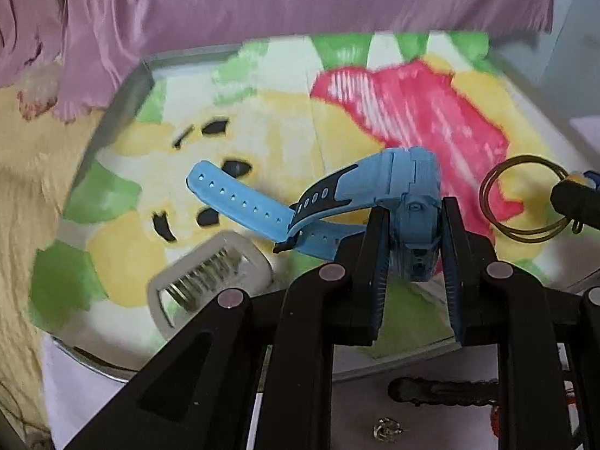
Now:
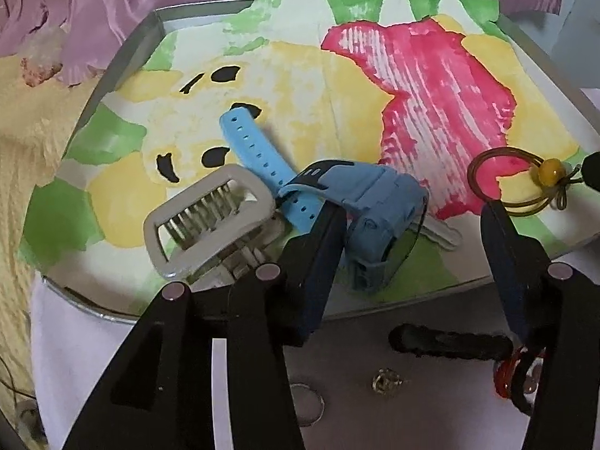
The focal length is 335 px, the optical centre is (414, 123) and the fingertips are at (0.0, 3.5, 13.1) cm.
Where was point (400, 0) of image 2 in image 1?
[387, 42]
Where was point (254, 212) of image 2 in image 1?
[253, 274]
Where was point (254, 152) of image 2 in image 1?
[248, 208]
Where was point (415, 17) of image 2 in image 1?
[403, 58]
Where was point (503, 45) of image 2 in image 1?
[493, 81]
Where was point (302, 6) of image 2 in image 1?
[289, 53]
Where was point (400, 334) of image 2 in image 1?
[399, 386]
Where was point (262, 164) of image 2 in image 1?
[262, 215]
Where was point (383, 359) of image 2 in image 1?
[384, 410]
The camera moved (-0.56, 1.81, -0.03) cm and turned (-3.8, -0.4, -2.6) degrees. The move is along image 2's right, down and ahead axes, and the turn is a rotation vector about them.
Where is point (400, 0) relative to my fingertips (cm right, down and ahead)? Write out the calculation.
Same point in image 1: (387, 42)
Lens distortion: too large to triangulate
Estimated depth ≈ 29.6 cm
Right of the camera ≈ -1.3 cm
Down from the camera ≈ -11.4 cm
Offset = (right, down, depth) - fingertips = (-1.3, -11.4, 29.6) - (0.0, 3.5, 13.1) = (-1.3, -14.9, 16.5) cm
Between the fingers? no
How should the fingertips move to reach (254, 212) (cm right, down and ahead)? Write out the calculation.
Same point in image 1: (253, 274)
Lens distortion: too large to triangulate
Estimated depth ≈ 11.9 cm
Right of the camera ≈ -6.3 cm
Down from the camera ≈ 3.5 cm
Offset = (right, down, depth) - fingertips = (-6.3, 3.5, 11.9) - (0.0, 3.5, 13.1) = (-6.3, 0.0, -1.2) cm
Between the fingers? no
